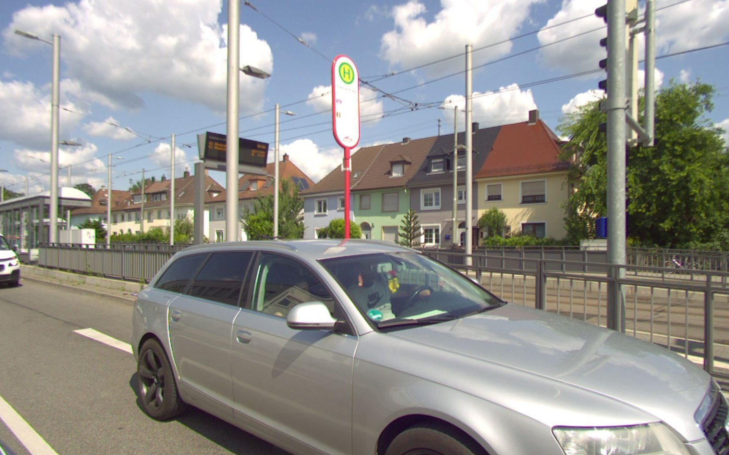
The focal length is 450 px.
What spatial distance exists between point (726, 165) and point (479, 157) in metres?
16.8

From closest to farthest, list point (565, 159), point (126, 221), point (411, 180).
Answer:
point (565, 159), point (411, 180), point (126, 221)

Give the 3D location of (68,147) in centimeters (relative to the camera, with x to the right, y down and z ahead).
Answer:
(-1149, -302, 1774)

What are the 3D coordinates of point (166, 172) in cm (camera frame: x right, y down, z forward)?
(-1429, -388, 3293)

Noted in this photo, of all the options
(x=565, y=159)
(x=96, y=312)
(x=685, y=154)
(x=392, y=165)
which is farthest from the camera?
(x=392, y=165)

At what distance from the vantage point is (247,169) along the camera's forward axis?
10.8m

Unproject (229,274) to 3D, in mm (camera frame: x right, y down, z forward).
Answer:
(-1143, 385, 3847)

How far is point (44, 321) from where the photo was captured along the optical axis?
8535mm

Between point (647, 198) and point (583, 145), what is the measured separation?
4.83m

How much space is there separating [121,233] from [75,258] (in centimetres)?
6654

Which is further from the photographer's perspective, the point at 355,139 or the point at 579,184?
the point at 579,184

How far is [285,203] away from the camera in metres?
42.8

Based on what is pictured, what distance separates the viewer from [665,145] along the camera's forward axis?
75.1ft

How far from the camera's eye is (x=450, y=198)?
35.8m

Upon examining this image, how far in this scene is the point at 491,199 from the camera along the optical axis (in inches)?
1403

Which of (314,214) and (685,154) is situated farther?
(314,214)

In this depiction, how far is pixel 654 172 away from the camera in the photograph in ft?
76.2

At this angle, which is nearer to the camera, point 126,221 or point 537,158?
point 537,158

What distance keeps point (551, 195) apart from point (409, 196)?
11644mm

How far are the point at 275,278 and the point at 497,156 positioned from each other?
32.6 metres

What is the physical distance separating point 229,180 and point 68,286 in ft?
26.8

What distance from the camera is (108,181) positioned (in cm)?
4033

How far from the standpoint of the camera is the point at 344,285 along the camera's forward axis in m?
4.29
